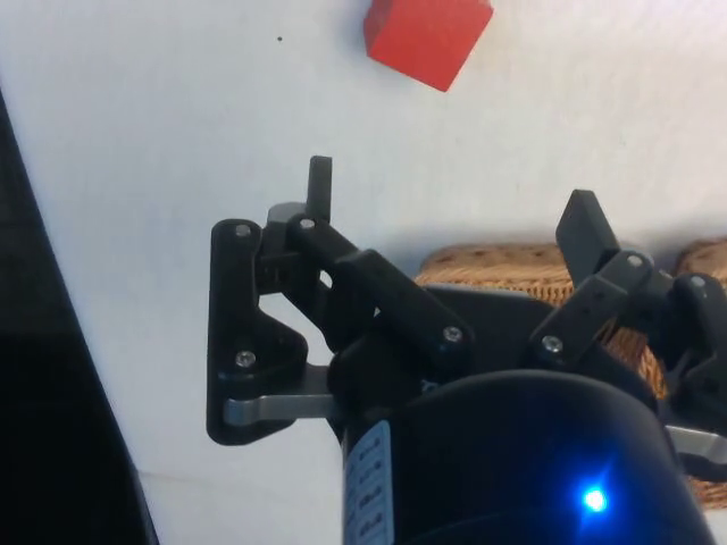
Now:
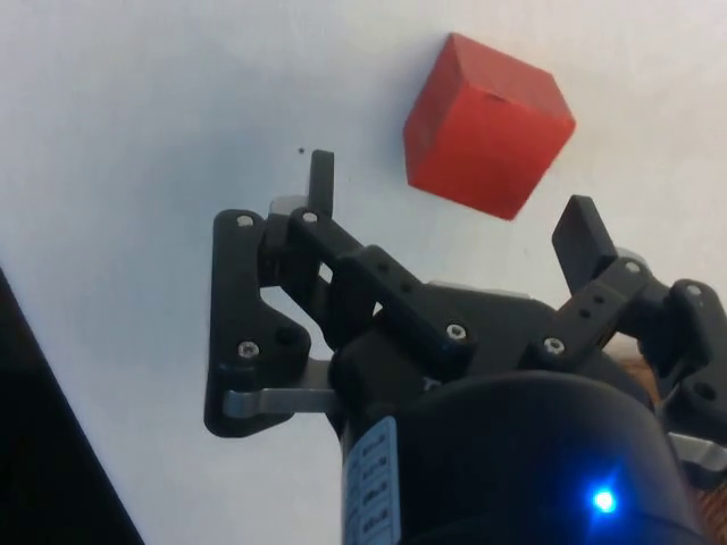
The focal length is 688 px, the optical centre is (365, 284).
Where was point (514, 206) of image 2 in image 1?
[448, 77]
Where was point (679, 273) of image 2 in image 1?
[578, 165]
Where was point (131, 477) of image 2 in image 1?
[111, 355]
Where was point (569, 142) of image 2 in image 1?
[491, 43]
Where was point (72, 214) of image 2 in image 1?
[82, 89]
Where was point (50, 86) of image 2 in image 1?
out of view
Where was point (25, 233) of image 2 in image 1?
[40, 106]
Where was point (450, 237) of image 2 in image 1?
[397, 125]
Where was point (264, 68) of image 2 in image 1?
out of view
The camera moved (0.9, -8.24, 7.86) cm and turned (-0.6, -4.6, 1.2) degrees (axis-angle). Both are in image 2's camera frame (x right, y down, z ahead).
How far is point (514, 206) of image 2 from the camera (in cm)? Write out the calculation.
Same point in image 1: (448, 77)
Lens distortion: small
Without the rotation = (448, 77) rotated by (0.6, 4.6, -1.2) degrees = (501, 64)
Shift in y = 64 - 206 = -142 px
Pixels from centre = 64 - 284 = -220 px
Depth = (focal length * move down - pixels from centre * move ahead) / shift = (688 * (-8.24) - (-220) * 7.86) / (-142) = (-5669.12 - (-1729.2)) / (-142) = -3939.92 / (-142) = 27.7 cm
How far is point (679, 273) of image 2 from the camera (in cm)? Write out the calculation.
Same point in image 1: (578, 165)
Lens distortion: small
Without the rotation = (578, 165) rotated by (0.6, 4.6, -1.2) degrees = (638, 149)
Shift in y = 149 - 273 = -124 px
Pixels from centre = 149 - 284 = -135 px
Depth = (focal length * move down - pixels from centre * move ahead) / shift = (688 * (-8.24) - (-135) * 7.86) / (-124) = (-5669.12 - (-1061.1)) / (-124) = -4608.02 / (-124) = 37.2 cm
